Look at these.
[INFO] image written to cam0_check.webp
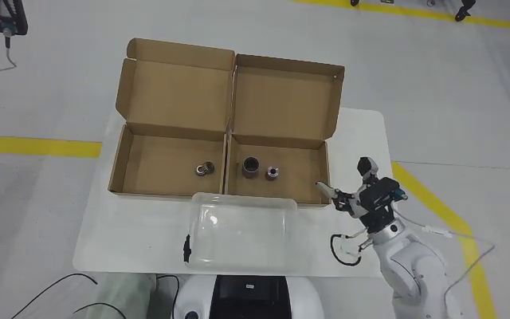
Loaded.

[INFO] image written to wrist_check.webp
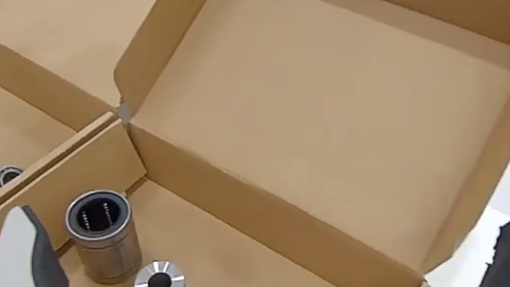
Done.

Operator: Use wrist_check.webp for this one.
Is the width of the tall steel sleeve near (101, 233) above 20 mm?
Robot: Yes
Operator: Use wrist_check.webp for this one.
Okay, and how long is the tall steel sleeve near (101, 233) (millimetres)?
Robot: 82 mm
